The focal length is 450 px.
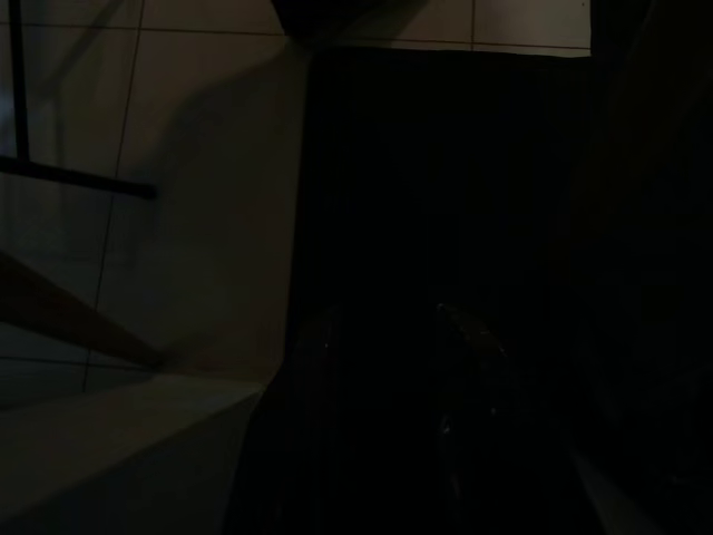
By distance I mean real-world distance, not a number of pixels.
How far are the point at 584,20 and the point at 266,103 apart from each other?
589mm

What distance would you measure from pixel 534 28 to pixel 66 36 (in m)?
0.88

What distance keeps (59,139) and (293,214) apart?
46.6cm

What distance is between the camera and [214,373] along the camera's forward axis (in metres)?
0.74

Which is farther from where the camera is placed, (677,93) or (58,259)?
(58,259)

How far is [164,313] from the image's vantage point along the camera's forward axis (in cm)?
76.2

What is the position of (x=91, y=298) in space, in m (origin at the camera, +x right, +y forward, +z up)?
(-0.464, 0.769, -0.052)

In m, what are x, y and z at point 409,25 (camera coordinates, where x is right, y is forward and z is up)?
(0.092, 0.813, 0.444)

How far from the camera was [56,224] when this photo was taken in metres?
0.79

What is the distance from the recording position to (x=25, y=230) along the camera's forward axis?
79.5 cm

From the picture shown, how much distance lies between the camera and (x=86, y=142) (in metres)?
0.81

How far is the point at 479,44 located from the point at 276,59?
1.209ft

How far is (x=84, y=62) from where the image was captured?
32.92 inches

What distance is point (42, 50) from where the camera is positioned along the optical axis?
845 millimetres

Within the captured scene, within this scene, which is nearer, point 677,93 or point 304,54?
point 677,93

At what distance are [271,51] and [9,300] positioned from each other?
24.86 inches

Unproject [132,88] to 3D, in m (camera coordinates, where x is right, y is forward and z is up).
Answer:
(-0.422, 0.823, 0.333)

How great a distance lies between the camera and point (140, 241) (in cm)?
78.3

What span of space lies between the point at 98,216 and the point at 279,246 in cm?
33.6

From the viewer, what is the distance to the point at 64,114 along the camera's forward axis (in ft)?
2.70

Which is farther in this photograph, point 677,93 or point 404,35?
point 404,35
